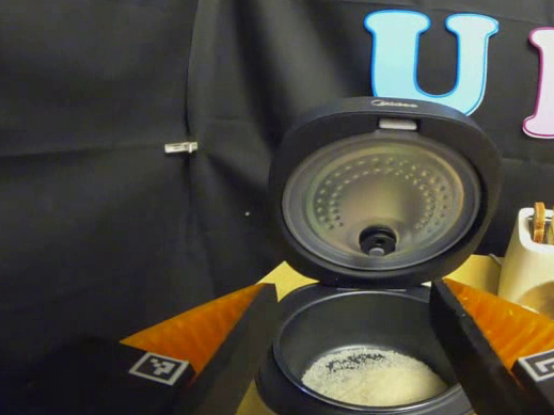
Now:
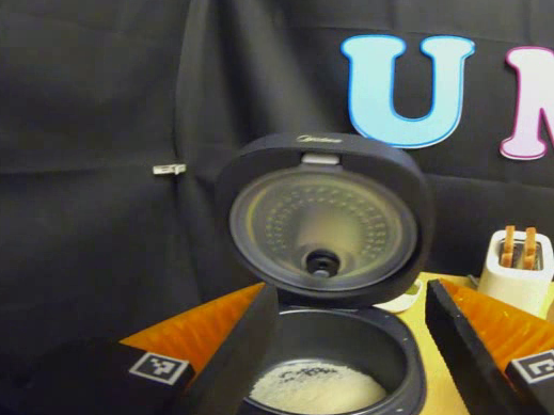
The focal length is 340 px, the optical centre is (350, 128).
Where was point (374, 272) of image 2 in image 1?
[428, 248]
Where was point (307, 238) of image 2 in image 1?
[365, 213]
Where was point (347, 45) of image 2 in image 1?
[370, 20]
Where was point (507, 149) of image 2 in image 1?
[529, 128]
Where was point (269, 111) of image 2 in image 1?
[288, 86]
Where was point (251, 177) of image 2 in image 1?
[316, 146]
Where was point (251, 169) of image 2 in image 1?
[317, 136]
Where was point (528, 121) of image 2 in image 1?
[550, 100]
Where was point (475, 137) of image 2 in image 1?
[498, 114]
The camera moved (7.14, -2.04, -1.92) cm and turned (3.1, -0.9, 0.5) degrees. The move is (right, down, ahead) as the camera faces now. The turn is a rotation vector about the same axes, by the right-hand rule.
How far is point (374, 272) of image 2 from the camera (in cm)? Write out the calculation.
Match in image 1: (428, 248)
Lens distortion: too large to triangulate
Estimated depth ≈ 38.2 cm
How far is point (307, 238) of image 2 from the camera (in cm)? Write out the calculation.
Match in image 1: (365, 213)
Lens distortion: too large to triangulate
Estimated depth ≈ 37.4 cm
